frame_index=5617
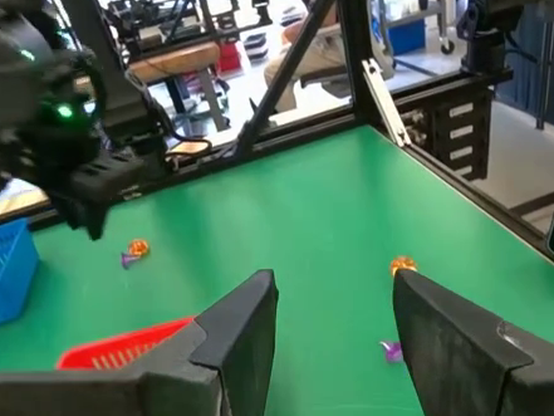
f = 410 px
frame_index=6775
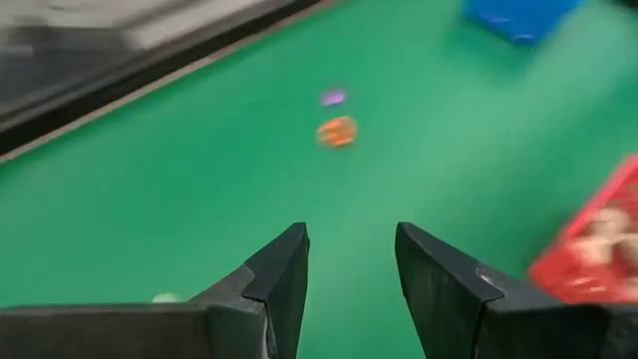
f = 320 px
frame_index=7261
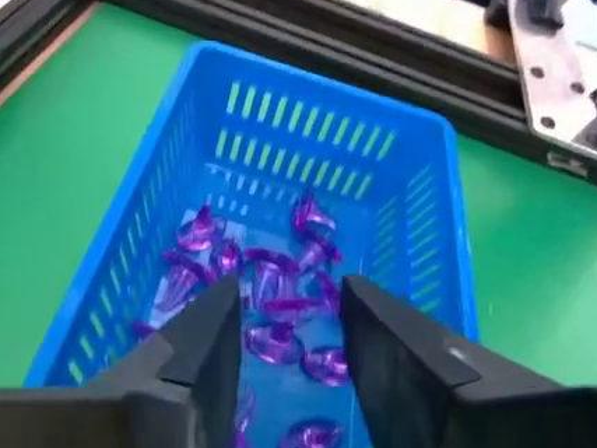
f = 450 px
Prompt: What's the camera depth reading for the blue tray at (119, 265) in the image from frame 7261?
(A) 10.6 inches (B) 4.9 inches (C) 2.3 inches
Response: (B)

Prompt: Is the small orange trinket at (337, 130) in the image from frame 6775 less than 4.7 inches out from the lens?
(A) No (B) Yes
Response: (A)

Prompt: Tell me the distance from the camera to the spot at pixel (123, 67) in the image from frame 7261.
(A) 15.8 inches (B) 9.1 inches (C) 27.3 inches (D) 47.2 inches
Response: (B)

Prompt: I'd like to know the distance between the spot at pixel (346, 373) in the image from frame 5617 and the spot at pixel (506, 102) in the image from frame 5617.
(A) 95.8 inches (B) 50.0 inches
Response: (A)

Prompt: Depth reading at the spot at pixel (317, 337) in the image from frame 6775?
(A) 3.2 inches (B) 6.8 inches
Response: (B)

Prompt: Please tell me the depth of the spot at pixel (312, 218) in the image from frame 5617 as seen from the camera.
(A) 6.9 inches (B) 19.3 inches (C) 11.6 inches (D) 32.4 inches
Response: (B)

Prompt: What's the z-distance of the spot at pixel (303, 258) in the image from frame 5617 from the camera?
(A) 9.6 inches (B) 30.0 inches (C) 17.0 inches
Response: (C)

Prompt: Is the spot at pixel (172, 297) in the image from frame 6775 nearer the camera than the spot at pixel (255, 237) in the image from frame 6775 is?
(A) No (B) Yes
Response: (B)

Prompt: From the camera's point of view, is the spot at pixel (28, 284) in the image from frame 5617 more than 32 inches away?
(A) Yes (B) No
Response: (B)

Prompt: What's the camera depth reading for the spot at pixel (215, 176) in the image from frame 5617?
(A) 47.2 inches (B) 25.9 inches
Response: (B)

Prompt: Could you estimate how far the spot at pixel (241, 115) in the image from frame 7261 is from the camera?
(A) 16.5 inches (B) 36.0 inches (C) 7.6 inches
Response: (C)

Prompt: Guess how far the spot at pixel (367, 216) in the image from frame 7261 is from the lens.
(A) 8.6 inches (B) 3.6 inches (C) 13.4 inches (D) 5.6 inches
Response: (A)

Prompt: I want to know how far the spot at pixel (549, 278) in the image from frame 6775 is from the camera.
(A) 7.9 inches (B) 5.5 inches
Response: (A)

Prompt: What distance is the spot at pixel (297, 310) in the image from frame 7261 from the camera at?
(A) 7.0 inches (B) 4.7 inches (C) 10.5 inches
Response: (A)

